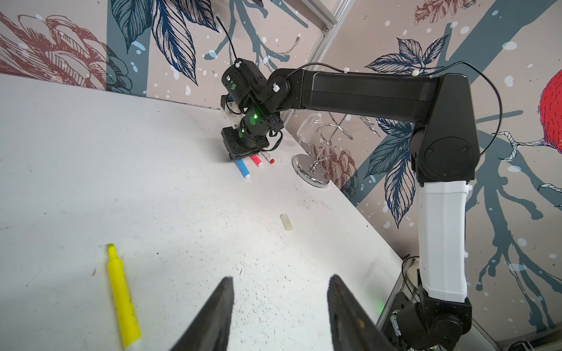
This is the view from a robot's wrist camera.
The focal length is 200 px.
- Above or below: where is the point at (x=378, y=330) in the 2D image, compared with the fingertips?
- Below.
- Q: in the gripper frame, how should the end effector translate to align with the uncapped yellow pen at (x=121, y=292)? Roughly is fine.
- Left by 7 inches, then down by 5 inches.
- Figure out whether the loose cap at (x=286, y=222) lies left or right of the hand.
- Right.
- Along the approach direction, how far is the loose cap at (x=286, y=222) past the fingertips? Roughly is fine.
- 12 inches.
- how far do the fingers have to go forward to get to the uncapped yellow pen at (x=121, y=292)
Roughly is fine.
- 3 inches.
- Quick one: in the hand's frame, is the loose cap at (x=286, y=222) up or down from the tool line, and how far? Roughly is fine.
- Down by 9 inches.
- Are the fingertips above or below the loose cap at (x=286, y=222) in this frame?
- Below.
